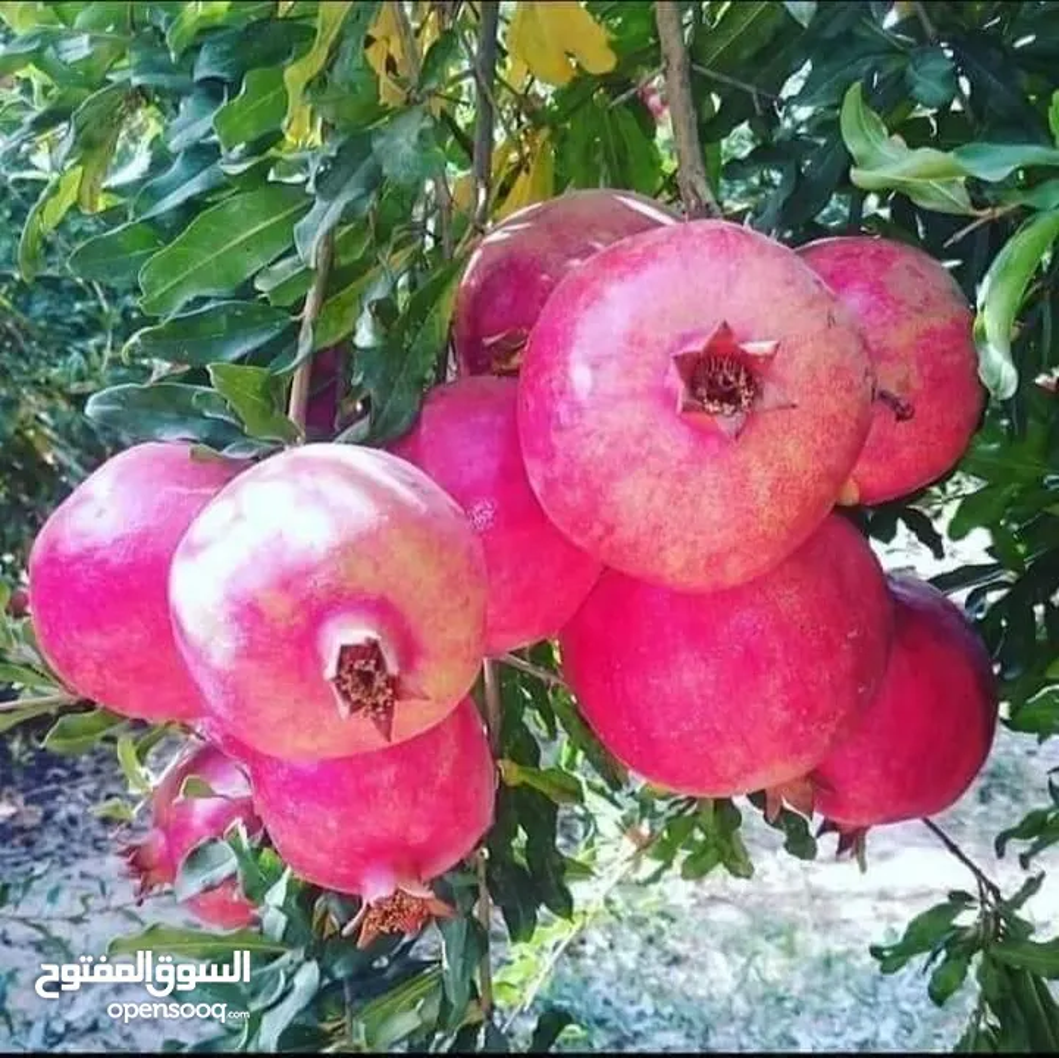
the red pomegranate near <692, 406> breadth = 9.4 cm.
the green leaf near <409, 354> est. width = 2.1 cm.
the pomegranate calyx near <727, 381> - width = 2.7 cm.
